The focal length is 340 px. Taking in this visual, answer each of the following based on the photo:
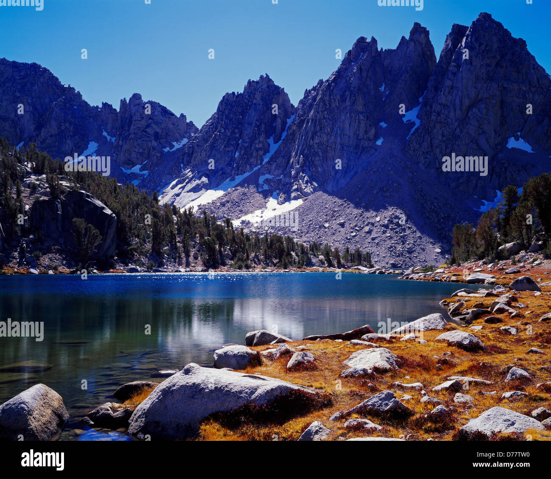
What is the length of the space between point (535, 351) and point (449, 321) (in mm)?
17196

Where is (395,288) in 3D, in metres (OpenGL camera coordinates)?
(26.83, -10.93, -75.38)

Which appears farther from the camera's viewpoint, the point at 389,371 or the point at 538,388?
the point at 389,371

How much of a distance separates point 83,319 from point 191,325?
1163 centimetres

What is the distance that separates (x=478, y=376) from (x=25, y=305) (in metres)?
49.9

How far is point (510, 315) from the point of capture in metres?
28.7

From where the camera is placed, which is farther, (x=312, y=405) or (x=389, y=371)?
(x=389, y=371)

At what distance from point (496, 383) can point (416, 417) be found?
17.1ft

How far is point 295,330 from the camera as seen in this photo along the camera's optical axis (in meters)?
31.9

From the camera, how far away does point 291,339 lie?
2755cm

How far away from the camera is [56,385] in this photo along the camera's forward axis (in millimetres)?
15906

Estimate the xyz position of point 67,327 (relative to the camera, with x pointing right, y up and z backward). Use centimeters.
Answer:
(-1900, -800, -3084)

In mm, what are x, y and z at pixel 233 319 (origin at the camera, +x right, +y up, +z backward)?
(-4580, -8722, -36656)

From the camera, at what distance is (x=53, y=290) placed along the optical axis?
6325 centimetres

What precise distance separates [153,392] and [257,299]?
4444 centimetres

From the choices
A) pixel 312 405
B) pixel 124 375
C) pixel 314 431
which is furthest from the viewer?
pixel 124 375

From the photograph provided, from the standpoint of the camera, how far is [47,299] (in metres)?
50.0

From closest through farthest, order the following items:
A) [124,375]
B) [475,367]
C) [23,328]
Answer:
[475,367], [124,375], [23,328]

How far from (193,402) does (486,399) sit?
977 centimetres

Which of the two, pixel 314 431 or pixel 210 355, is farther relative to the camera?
pixel 210 355

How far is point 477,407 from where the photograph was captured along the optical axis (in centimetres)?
1055

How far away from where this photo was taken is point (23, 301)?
4662 cm

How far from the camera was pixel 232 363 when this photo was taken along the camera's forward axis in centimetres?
1781
